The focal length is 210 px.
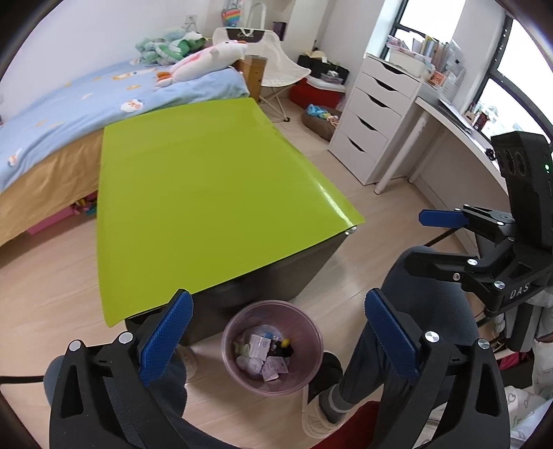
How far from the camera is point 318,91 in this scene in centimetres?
142.0

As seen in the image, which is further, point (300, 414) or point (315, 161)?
point (315, 161)

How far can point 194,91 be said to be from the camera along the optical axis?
1.772 feet

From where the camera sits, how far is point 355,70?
1.322 meters

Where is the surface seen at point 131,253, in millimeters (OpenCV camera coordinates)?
(-214, 28, 254)

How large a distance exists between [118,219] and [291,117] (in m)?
1.511

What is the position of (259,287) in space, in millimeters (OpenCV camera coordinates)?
(-35, 95, 369)

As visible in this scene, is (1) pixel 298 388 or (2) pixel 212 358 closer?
(1) pixel 298 388

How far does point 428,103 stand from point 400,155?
323mm

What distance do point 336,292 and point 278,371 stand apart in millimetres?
355

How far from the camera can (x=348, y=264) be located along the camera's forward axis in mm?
800

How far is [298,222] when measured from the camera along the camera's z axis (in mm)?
349

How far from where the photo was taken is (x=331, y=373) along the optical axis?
0.483m

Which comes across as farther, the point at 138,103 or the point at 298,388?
the point at 138,103

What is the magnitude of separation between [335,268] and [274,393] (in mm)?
532

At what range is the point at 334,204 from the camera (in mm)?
398

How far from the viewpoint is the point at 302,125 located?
1406mm

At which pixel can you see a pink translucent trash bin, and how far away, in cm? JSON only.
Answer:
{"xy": [273, 375], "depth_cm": 46.2}
